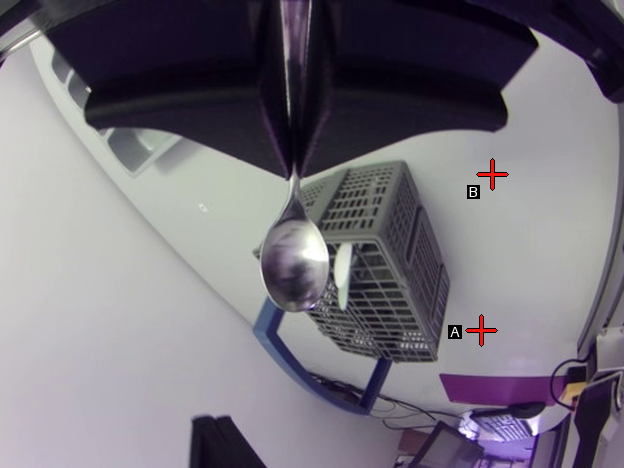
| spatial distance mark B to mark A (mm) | 312 |
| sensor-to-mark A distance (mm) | 436 |
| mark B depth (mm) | 253 |
